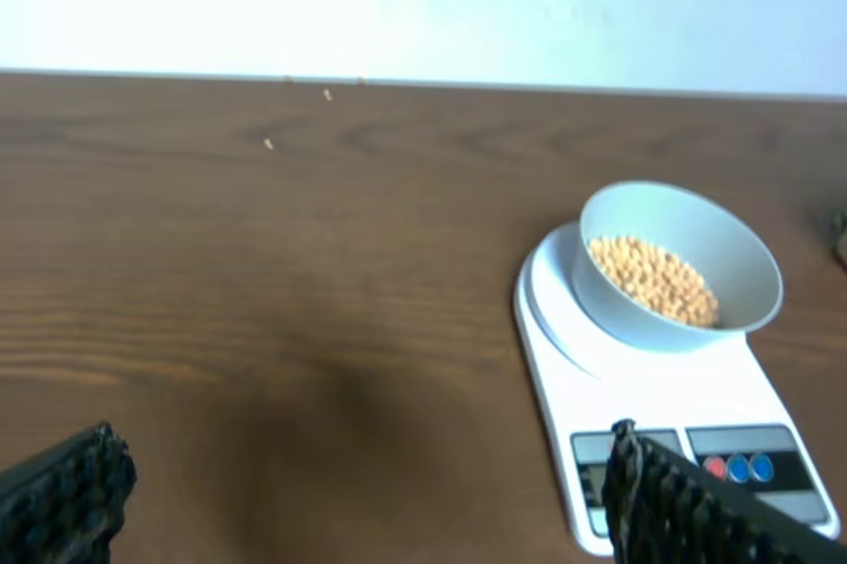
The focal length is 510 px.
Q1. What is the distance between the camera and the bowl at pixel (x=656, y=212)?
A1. It's roughly 345 millimetres from the lens.

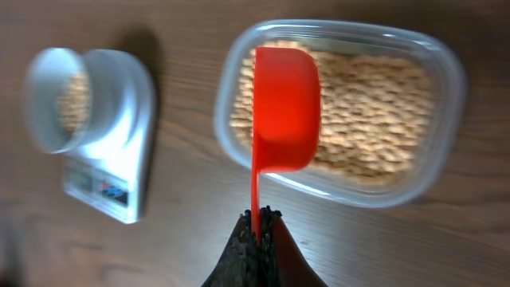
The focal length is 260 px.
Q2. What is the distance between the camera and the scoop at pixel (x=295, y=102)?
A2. It's roughly 100 millimetres from the lens.

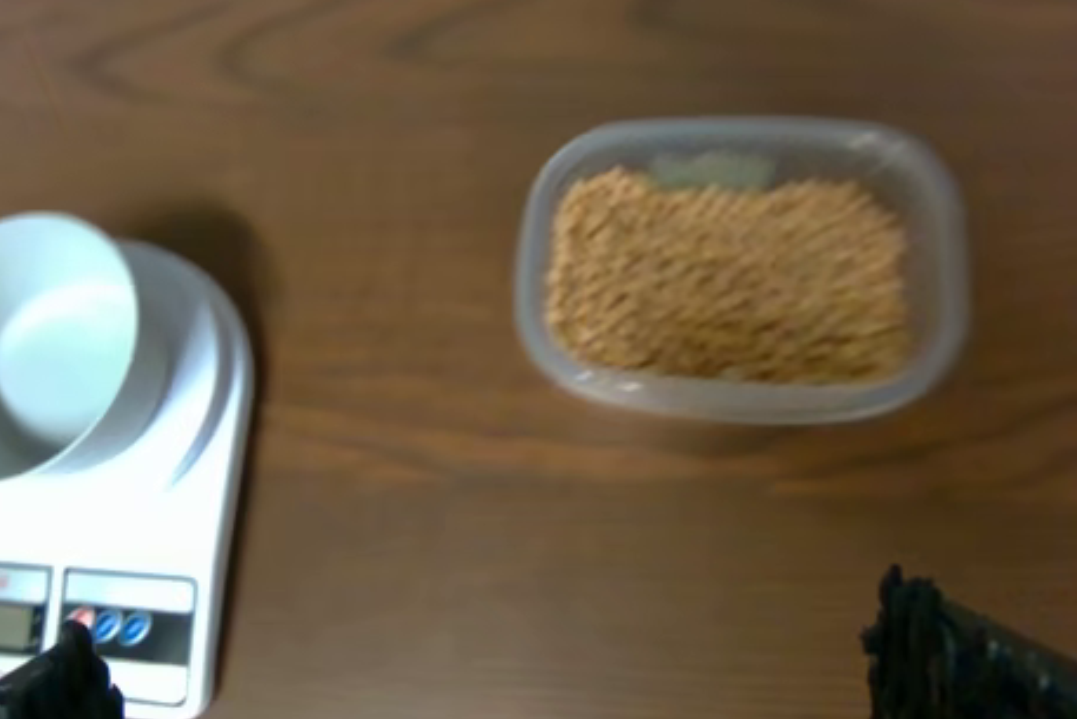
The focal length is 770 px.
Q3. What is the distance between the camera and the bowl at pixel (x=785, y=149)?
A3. It's roughly 305 millimetres from the lens.

